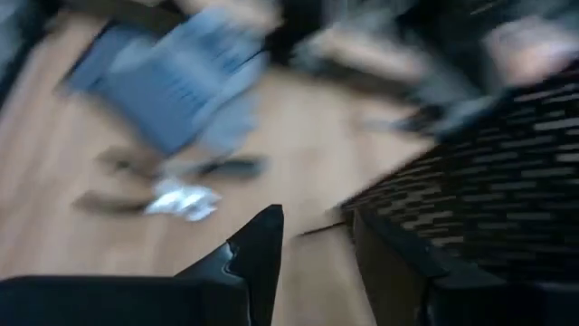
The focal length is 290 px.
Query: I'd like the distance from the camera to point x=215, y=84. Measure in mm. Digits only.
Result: 452
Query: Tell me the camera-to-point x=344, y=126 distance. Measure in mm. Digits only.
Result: 569
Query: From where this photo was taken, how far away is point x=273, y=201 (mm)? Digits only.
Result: 437
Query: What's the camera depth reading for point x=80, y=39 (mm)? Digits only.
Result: 433
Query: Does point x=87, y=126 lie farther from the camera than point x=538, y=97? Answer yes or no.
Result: Yes
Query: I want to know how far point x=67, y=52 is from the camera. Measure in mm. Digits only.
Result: 416
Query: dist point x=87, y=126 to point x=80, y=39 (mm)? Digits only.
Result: 153
